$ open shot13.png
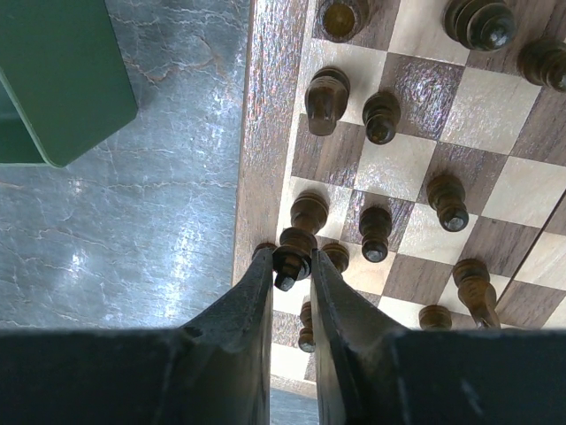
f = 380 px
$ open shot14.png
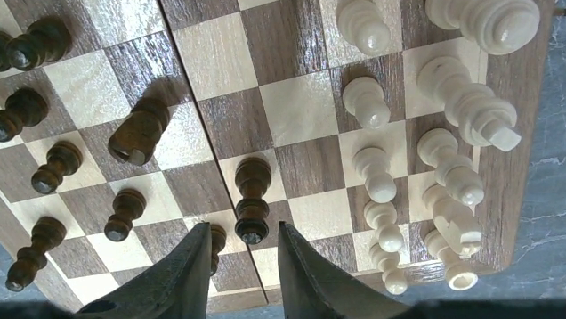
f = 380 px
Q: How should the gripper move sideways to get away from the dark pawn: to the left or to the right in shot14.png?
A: right
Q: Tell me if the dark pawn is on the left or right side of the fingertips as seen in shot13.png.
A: right
